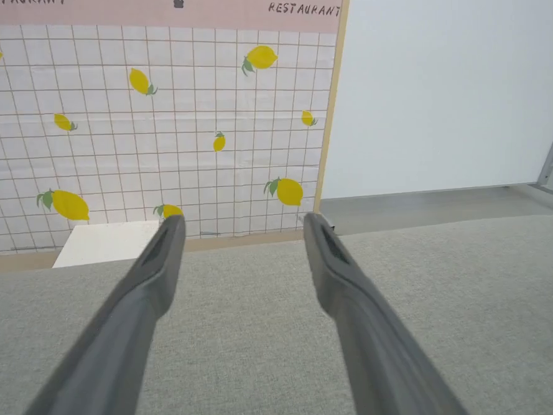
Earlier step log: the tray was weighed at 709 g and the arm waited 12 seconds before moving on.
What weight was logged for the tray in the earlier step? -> 709 g
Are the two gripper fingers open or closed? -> The gripper fingers are open, with a gap between them.
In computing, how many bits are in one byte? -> Eight bits
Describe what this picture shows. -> Two dark gripper fingers reach over a grey surface toward a backdrop with a grid and yellow lemons under a pink strip reading "RESTAURANT", with a plain pale wall to the right.
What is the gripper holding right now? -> Nothing
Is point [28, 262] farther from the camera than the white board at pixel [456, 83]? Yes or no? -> No
